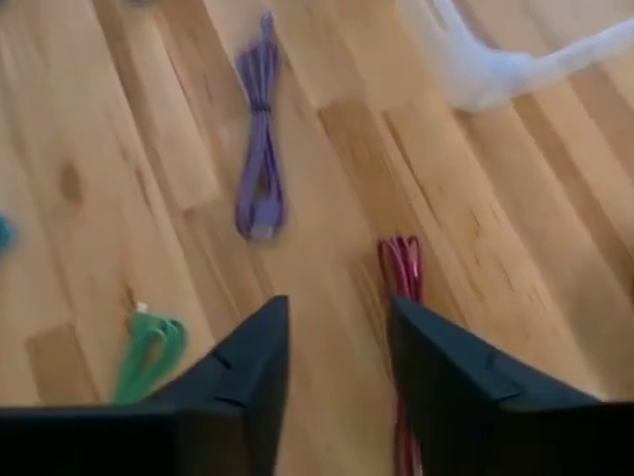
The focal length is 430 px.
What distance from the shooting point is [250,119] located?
0.326 meters

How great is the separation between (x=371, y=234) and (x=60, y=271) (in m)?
0.234

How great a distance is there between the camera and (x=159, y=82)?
0.339m

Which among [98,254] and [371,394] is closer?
[371,394]

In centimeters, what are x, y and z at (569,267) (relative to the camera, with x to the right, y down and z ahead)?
(17.3, 2.0, 29.5)

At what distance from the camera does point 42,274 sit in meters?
0.314

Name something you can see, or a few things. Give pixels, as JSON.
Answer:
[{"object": "maroon cable", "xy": [406, 284]}]

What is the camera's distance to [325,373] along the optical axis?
0.291 meters

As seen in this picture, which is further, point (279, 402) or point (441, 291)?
point (441, 291)

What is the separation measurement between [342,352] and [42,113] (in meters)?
0.305

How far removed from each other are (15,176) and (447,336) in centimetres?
37.0

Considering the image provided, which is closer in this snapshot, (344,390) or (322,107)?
(344,390)

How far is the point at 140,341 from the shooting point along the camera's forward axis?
0.294 meters

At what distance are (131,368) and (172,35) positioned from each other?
263mm

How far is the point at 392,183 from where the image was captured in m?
0.313

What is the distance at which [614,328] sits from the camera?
28.6 cm

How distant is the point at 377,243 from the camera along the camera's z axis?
0.305 metres

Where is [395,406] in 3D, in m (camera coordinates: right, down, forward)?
(0.052, 0.112, 0.284)
